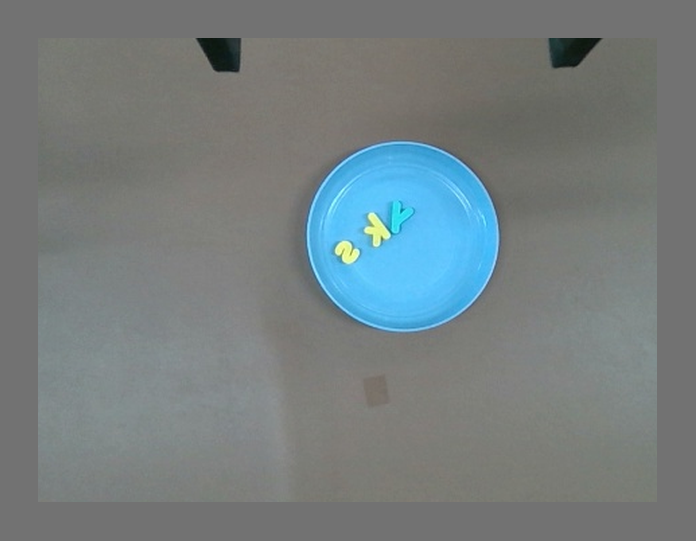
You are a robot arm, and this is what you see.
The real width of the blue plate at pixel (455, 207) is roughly 19.9 centimetres.
